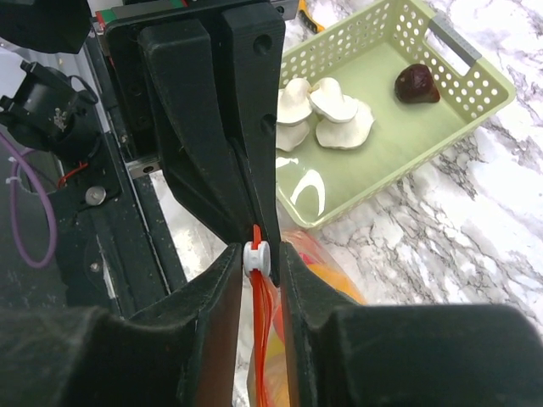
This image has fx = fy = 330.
[request] Guess how far the dark fruit is from the lens. In cm, please. No need to be exact.
[reply] 44 cm.
[request] gripper aperture needed for the dark fruit, in cm? No need to be exact.
[reply] 5 cm.
